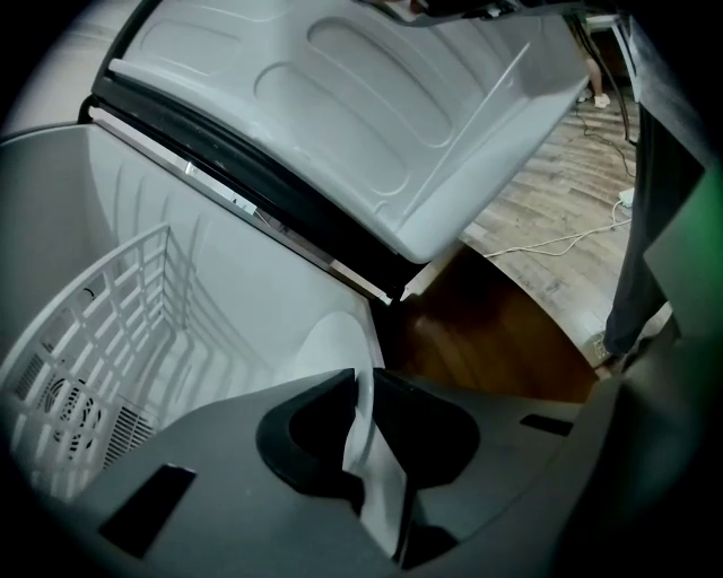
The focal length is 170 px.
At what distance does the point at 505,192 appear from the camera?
106.2 centimetres

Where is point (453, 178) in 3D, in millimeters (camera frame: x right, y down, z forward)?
(78, -94, 122)

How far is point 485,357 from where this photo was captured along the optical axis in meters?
0.130

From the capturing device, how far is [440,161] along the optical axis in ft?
0.404

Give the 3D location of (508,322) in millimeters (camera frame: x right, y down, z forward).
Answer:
(132, 31, 125)

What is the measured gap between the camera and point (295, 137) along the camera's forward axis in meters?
0.100

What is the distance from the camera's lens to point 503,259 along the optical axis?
36.12 inches

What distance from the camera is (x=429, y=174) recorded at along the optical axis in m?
0.128

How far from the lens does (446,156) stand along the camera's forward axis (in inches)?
4.73

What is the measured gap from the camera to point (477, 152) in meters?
0.109

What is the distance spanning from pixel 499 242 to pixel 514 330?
1252 millimetres

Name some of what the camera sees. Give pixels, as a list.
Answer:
- cable [545,247]
- white wire shelf [102,327]
- thin white plate [325,348]
- fridge door [373,124]
